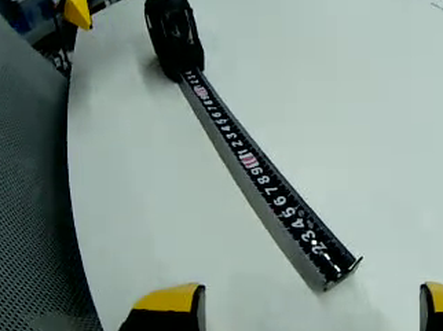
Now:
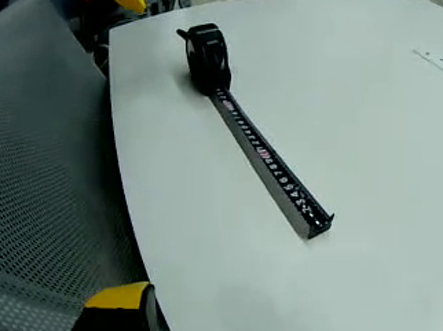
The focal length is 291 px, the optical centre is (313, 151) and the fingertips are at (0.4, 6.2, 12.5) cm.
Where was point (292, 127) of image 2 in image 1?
[283, 108]
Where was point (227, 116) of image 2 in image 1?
[199, 106]
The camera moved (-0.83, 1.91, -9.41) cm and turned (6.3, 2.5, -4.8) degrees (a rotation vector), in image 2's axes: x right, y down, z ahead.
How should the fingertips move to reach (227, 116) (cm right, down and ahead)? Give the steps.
In image 1: (199, 106)
Lens distortion: too large to triangulate
Depth by eye ≈ 33.6 cm
Right of the camera ≈ -10.3 cm
Down from the camera ≈ -4.3 cm
From the fingertips = (right, down, depth) - fingertips = (-10.3, -4.3, 33.6) - (0.4, 6.2, 12.5) = (-10.7, -10.5, 21.1) cm
Between the fingers? no
